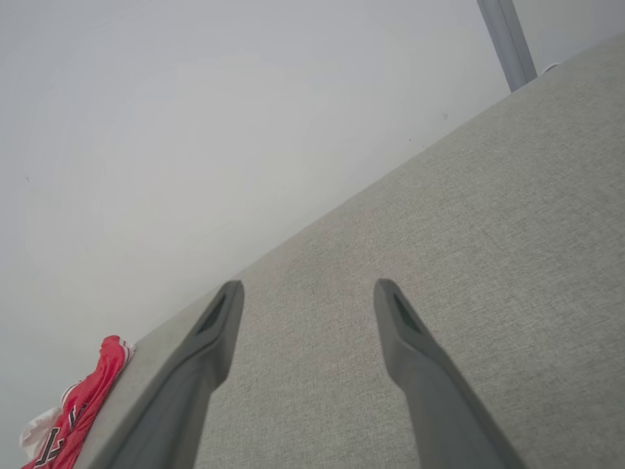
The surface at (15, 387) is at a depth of eighty-three centimetres.
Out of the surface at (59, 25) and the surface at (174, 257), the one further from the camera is the surface at (174, 257).
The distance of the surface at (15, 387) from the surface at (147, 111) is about eighty-eight centimetres.
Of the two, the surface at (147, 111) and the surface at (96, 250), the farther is the surface at (96, 250).
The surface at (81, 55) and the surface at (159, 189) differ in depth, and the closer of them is the surface at (81, 55).
